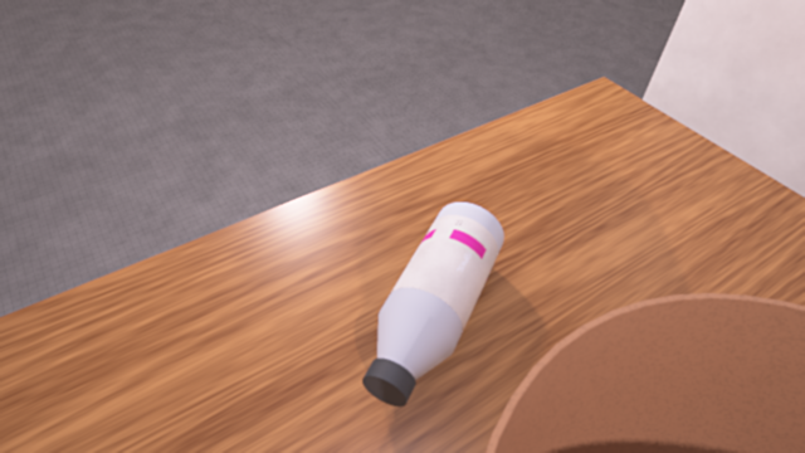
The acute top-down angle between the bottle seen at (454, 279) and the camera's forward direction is 23 deg.
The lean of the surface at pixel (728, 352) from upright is 2 deg.
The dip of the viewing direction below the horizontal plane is 47 deg.
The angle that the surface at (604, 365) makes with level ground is 87 deg.
